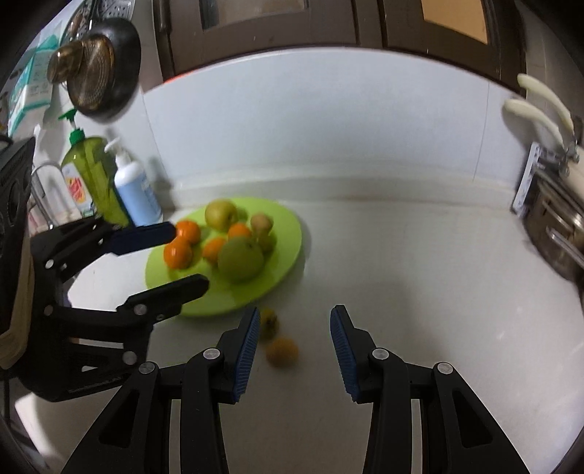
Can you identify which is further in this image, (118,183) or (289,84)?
(118,183)

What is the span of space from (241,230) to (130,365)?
218 millimetres

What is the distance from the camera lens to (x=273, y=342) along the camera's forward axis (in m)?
0.176

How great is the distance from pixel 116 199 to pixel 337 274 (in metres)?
0.403

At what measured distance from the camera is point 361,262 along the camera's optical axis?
0.263 meters

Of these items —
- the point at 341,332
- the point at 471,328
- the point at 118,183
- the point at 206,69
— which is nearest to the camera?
the point at 341,332

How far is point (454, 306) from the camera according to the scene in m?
0.199

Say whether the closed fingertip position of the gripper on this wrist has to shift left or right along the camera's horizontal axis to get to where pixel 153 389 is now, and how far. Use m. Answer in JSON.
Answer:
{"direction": "left", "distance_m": 0.049}

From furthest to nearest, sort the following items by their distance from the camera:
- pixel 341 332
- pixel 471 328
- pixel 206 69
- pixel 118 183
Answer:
1. pixel 118 183
2. pixel 206 69
3. pixel 471 328
4. pixel 341 332

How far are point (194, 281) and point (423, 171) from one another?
0.373 meters

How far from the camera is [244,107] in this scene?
28.6cm

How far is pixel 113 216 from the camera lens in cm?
31.5

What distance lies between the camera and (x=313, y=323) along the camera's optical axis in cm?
21.1

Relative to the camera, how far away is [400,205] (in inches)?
13.58

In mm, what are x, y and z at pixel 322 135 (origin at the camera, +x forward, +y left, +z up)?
(310, -42, 177)

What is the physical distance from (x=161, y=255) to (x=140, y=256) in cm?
7.4

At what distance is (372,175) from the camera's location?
334mm

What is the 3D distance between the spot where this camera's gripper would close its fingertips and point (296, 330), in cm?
8.8

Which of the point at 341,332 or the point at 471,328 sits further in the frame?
the point at 471,328

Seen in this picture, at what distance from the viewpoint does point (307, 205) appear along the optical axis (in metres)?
0.366

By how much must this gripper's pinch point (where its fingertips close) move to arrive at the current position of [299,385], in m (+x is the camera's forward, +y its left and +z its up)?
(0.038, -0.003, -0.077)

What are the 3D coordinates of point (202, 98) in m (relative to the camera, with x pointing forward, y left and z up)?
(0.274, 0.146, 0.241)

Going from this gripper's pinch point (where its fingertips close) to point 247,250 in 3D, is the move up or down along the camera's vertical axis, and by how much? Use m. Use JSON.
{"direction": "up", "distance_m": 0.037}

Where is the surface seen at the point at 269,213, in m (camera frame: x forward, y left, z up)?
(0.329, 0.038, 0.055)

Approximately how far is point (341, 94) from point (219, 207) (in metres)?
0.239

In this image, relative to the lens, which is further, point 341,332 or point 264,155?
point 264,155

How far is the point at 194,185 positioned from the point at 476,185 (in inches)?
20.91
